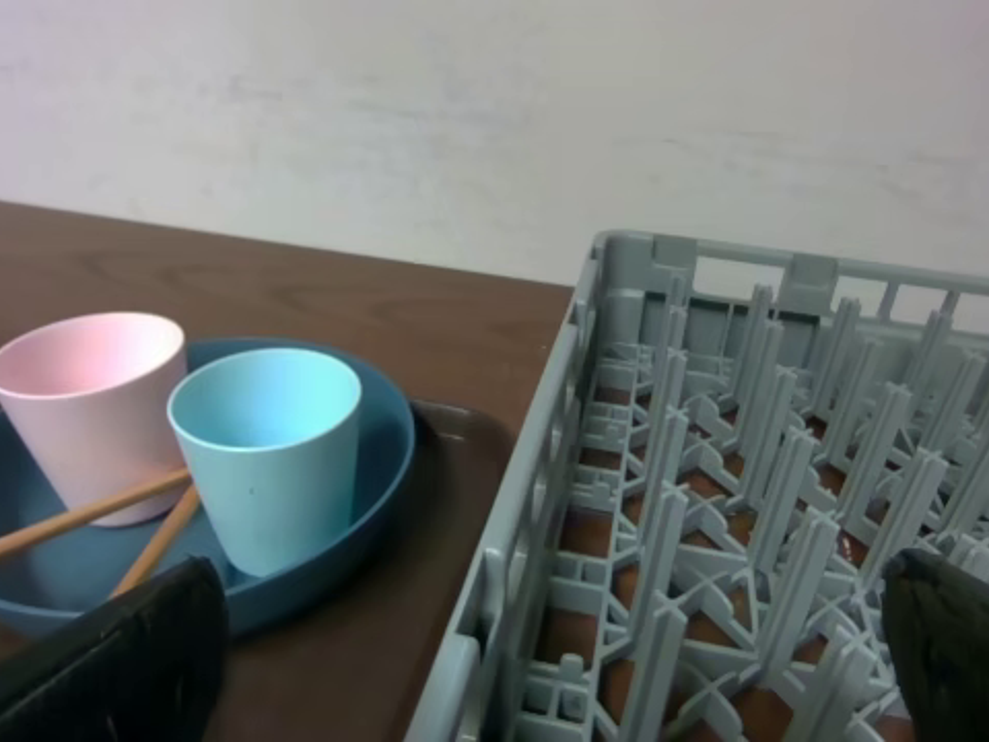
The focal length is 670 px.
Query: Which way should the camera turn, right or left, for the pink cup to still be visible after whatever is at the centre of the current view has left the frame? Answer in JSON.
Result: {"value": "left"}
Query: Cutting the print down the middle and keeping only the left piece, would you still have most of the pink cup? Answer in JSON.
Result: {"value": "yes"}
